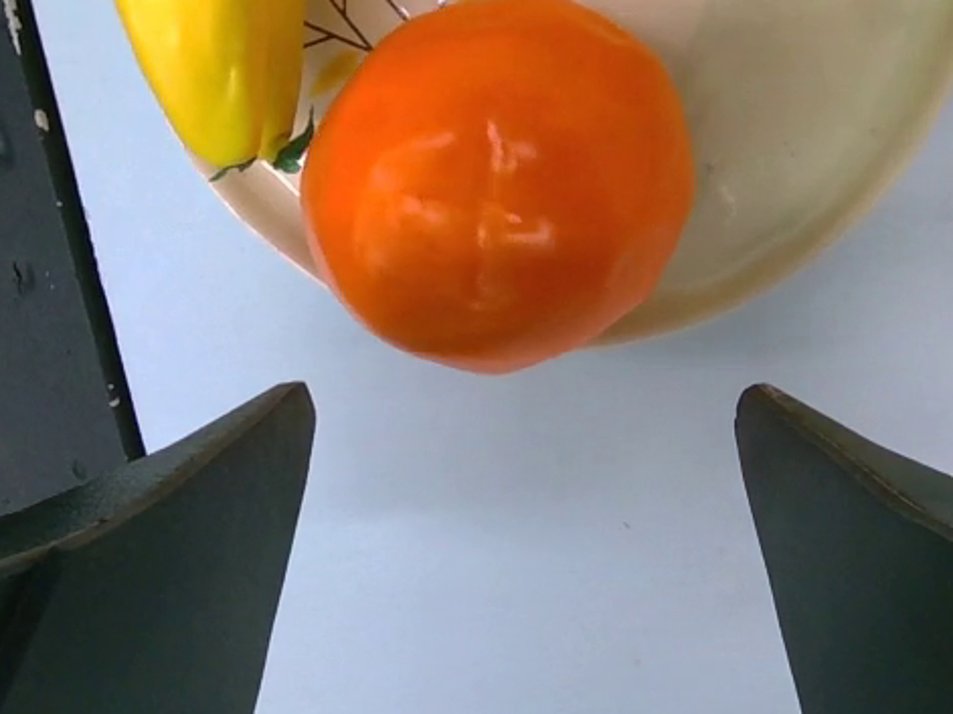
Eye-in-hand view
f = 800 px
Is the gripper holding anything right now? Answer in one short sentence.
No, the jaws are open with nothing between them.

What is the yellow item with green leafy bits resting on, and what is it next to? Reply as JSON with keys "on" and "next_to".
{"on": "cream-colored plate", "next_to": "round orange item"}

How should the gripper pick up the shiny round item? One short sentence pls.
Close both jaws gently around its sides and avoid squeezing hard, since the smooth surface could slip or get damaged.

